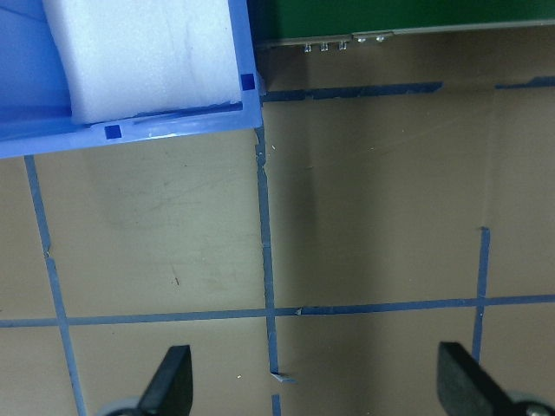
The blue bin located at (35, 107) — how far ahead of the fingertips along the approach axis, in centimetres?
Estimated 18.5cm.

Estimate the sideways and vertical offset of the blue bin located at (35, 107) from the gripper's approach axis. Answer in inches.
Move 8.5in left and 4.8in up.

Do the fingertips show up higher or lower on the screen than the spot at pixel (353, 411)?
In the photo, the fingertips appear higher than the spot at pixel (353, 411).

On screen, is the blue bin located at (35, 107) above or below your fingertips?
The blue bin located at (35, 107) appears above the fingertips in the shot.

